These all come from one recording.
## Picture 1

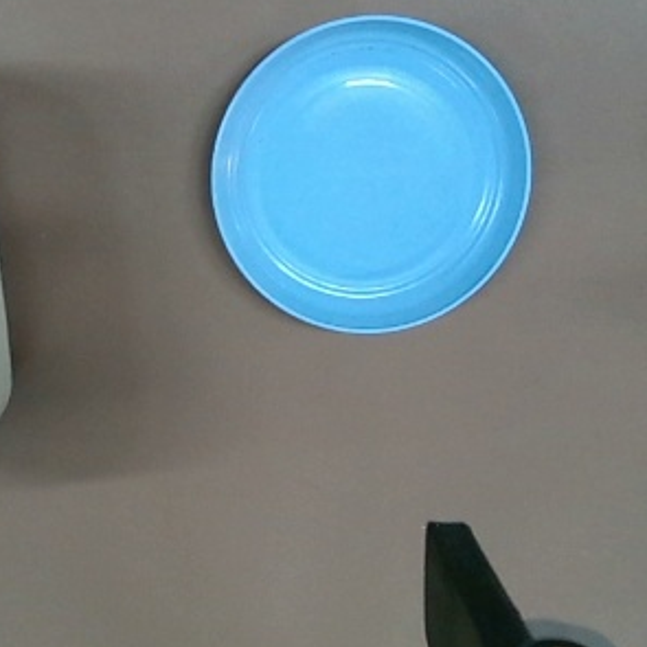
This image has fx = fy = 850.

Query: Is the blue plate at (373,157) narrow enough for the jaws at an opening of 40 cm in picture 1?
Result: Yes
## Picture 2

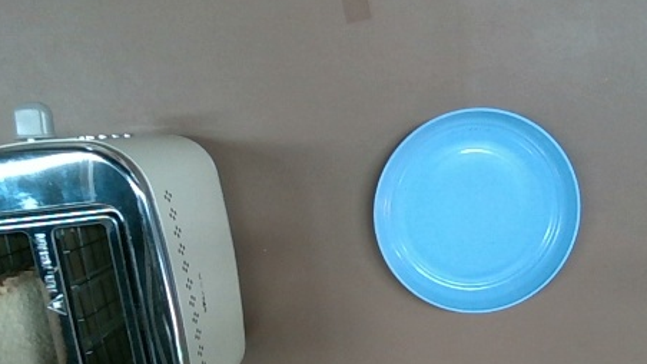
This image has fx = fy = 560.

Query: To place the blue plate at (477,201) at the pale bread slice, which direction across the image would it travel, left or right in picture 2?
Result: left
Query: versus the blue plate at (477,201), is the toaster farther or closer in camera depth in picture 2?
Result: closer
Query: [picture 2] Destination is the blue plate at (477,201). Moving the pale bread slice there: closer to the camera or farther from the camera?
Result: farther
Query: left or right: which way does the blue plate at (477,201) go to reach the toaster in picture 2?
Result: left
